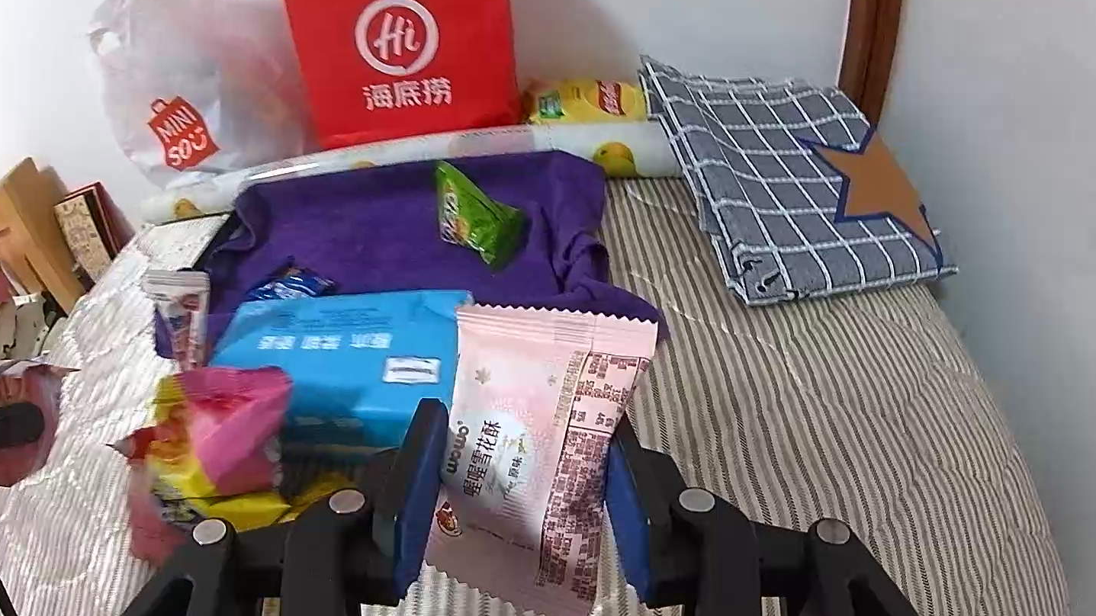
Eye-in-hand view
Which side of the photo, top or bottom, should a crop start from so that the green packet near 478,218 disappears before the blue pack near 352,367?
top

Say the pink-and-yellow bag near 223,450 is blown leftward. Does it drift toward the middle or the edge of the image?
the edge

Seen from the camera, does reaching the slim white-and-pink packet near 181,313 from its left put the hand between the yellow pack near 589,101 and the slim white-and-pink packet near 181,313?
no

